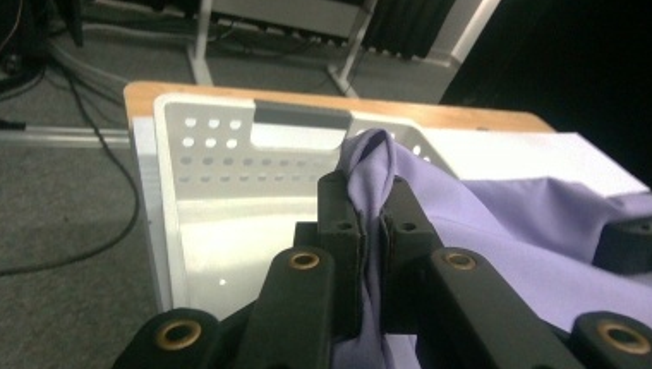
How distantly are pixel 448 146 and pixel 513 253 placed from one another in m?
0.407

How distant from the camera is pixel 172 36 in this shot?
174.4cm

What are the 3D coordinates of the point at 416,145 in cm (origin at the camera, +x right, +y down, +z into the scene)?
(7.6, -3.3, 31.5)

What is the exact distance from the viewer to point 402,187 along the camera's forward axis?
9.8 centimetres

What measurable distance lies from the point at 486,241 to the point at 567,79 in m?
1.543

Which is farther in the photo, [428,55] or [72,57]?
[428,55]

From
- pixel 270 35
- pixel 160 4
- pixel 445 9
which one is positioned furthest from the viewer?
pixel 445 9

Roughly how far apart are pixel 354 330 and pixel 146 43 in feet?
6.203

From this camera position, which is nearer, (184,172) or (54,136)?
(184,172)

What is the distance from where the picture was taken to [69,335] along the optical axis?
2.456ft

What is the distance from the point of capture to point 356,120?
295mm

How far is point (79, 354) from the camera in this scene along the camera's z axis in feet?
2.395

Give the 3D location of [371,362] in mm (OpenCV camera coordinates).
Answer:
(9, 37, 76)

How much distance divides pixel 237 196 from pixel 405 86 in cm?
222.7

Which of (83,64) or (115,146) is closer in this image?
(115,146)

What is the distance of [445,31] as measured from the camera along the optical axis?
277.3 cm

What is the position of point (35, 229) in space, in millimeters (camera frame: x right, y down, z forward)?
(-704, 108, 890)

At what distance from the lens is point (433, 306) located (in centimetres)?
6.6

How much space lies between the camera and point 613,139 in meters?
1.218

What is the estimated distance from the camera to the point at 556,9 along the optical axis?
4.392 ft

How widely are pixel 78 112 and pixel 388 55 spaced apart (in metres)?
2.031

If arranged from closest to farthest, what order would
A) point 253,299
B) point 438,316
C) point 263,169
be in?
point 438,316 → point 253,299 → point 263,169

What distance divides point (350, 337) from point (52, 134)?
4.301 feet
